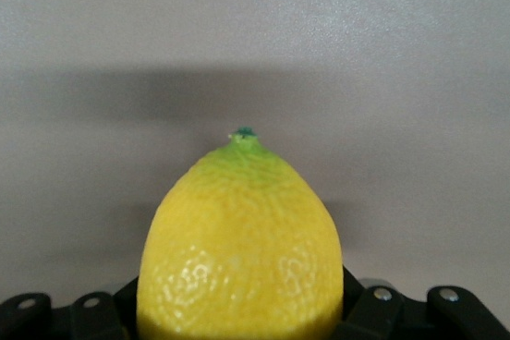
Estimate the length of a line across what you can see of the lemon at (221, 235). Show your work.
Actual span: about 5.9 cm
Edges: (148, 235), (337, 235)
Apparent span = 337 - 148 = 189 px
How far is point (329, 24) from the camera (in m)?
0.183
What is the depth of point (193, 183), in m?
0.111
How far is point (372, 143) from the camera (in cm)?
19.3
